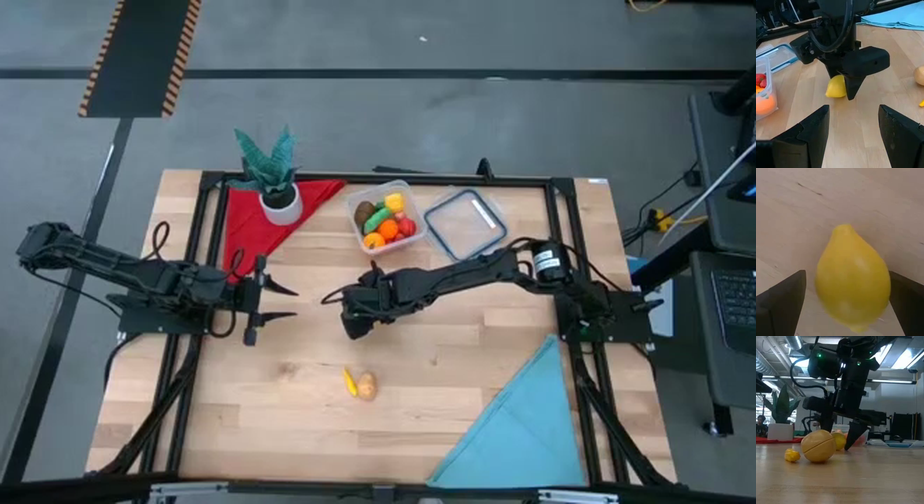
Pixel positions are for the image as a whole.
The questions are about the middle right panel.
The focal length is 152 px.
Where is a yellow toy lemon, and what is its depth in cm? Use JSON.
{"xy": [852, 276], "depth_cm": 7.6}
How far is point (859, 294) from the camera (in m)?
0.08
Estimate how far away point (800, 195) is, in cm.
11.0
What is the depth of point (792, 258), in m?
0.12
